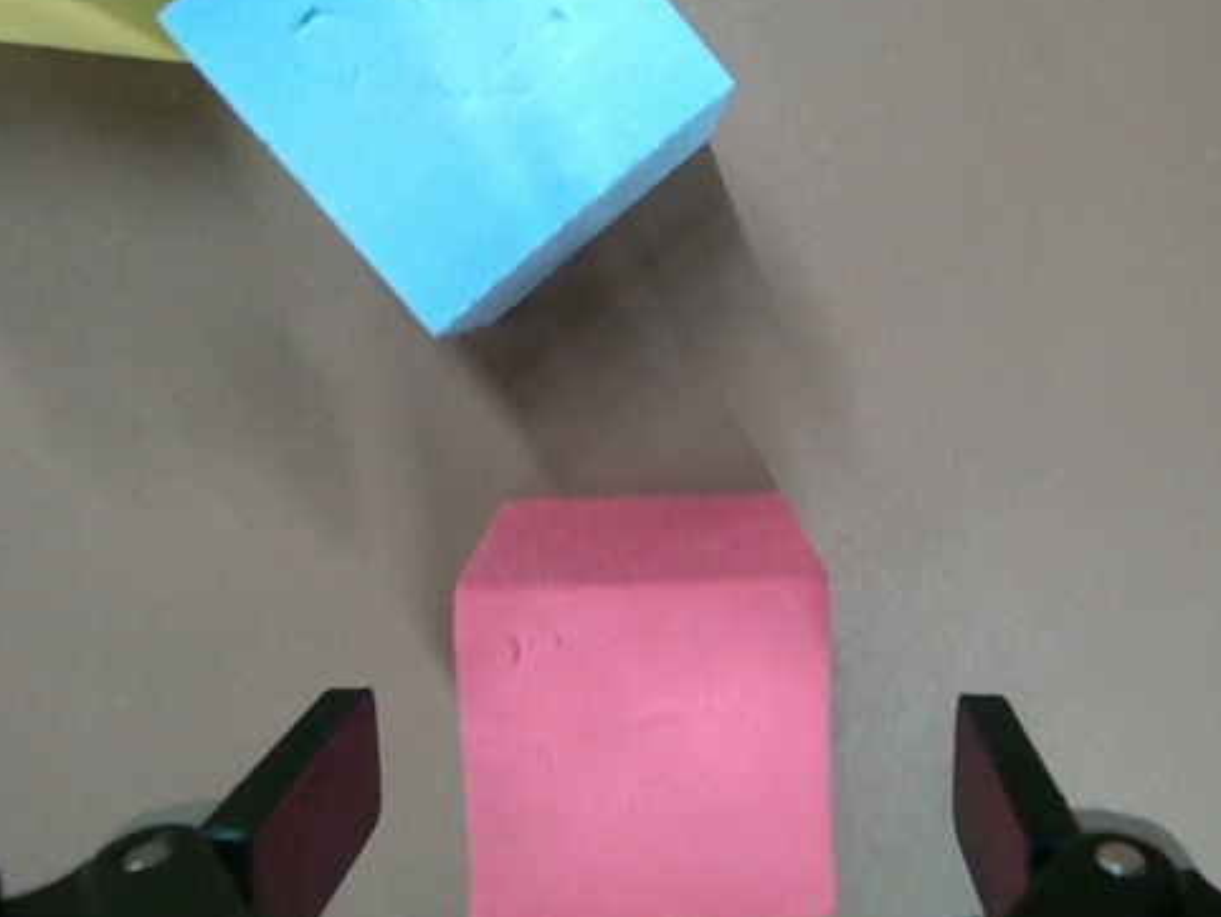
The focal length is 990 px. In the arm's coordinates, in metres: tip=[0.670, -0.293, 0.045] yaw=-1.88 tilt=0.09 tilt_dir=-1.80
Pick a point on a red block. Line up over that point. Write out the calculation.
Red block: pixel (644, 720)
Spot straight below the gripper: (666, 749)
Offset right in the image ≈ -0.004 m
Offset up in the image ≈ 0.008 m
Image right, in the arm's axes = (cos(yaw), sin(yaw)) = (cos(-1.88), sin(-1.88)) = (-0.304, -0.953)
Image up, in the arm's axes = (-sin(yaw), cos(yaw)) = (0.953, -0.304)
Move = offset right * image right + offset up * image up = -0.004 * (-0.304, -0.953) + 0.008 * (0.953, -0.304) = (0.009, 0.001) m
New position = tip + move = (0.670, -0.293) + (0.009, 0.001) = (0.679, -0.292) m
Length of the move = sqrt(0.009^2 + 0.001^2) = 0.009 m
Lined up before moving (within 0.02 m)? 0.009 < 0.02, so yes
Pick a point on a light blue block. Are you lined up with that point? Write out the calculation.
Light blue block: pixel (447, 39)
Spot straight below the gripper: (666, 749)
Offset right in the image ≈ -0.029 m
Offset up in the image ≈ 0.115 m
Image right, in the arm's axes = (cos(yaw), sin(yaw)) = (cos(-1.88), sin(-1.88)) = (-0.304, -0.953)
Image up, in the arm's axes = (-sin(yaw), cos(yaw)) = (0.953, -0.304)
Move = offset right * image right + offset up * image up = -0.029 * (-0.304, -0.953) + 0.115 * (0.953, -0.304) = (0.118, -0.007) m
New position = tip + move = (0.670, -0.293) + (0.118, -0.007) = (0.788, -0.300) m
Length of the move = sqrt(0.118^2 + (-0.007)^2) = 0.118 m
Lined up (within 0.02 m)? 0.118 >= 0.02, so no
